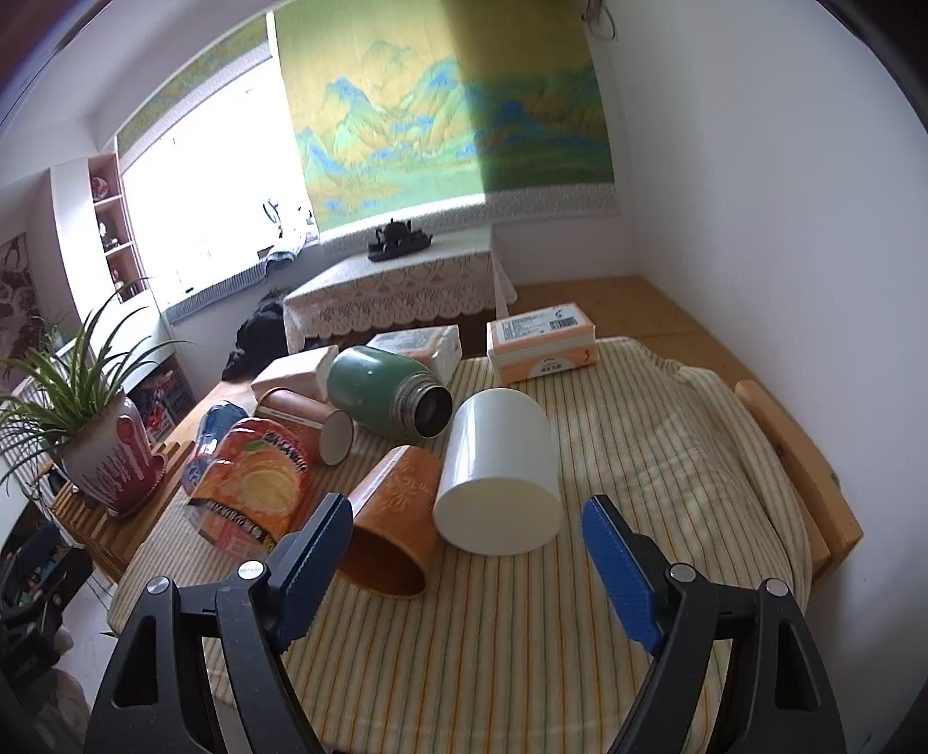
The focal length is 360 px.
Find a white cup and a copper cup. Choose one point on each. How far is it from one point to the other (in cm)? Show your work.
White cup: at (497, 503), depth ≈ 18.9 cm
Copper cup: at (394, 537), depth ≈ 17.2 cm
Difference across the image ≈ 5.6 cm
Depth difference = 18.9 - 17.2 = 1.7 cm
Distance = √(difference across the image² + depth difference²) = √(5.6² + 1.7²) = 5.9 cm
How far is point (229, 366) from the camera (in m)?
1.440
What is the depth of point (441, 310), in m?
1.057
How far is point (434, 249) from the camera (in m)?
1.151
